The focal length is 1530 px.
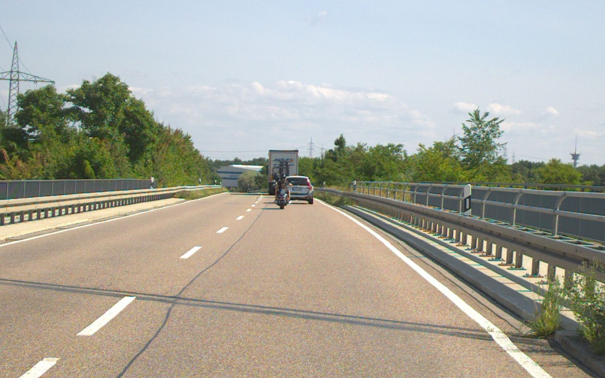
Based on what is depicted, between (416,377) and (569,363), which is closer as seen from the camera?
(416,377)

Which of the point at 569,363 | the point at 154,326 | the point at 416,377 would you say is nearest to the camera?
the point at 416,377

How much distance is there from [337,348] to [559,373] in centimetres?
236

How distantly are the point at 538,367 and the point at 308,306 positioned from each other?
560 centimetres

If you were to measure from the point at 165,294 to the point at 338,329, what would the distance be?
14.3 feet

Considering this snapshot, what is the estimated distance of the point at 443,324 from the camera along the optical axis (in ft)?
51.8

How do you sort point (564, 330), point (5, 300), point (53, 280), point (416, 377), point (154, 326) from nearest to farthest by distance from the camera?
point (416, 377) → point (564, 330) → point (154, 326) → point (5, 300) → point (53, 280)

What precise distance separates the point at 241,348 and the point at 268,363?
3.71ft

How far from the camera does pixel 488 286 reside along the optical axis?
20.1m

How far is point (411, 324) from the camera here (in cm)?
1575

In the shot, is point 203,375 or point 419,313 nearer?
point 203,375

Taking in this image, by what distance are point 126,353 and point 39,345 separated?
1053 millimetres

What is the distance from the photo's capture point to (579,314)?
12808mm

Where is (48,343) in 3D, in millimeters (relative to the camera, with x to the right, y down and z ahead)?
(-2309, 1395, 14007)

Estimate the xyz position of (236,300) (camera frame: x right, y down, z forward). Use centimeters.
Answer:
(-79, 133, 1842)

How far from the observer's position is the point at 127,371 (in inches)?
479

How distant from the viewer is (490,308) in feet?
58.3

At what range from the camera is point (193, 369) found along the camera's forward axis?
40.1 ft

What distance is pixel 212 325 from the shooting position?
15.6m

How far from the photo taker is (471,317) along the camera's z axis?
16.5 metres

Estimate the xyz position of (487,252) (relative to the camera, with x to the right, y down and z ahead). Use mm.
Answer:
(3445, 1179, 28601)

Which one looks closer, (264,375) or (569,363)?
(264,375)

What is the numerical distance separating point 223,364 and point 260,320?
139 inches
